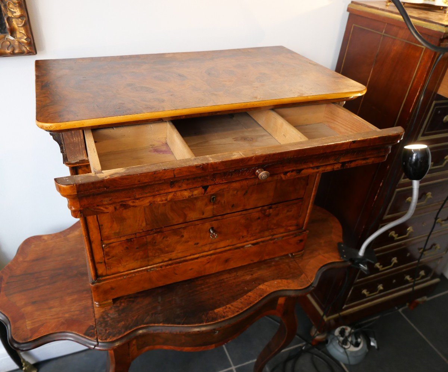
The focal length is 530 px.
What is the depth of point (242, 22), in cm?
116.1
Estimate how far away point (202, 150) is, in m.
0.924
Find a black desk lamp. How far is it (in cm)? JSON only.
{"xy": [414, 174], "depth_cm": 96.7}
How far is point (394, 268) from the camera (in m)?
1.422
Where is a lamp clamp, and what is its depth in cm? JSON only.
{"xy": [356, 258], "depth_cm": 108.4}
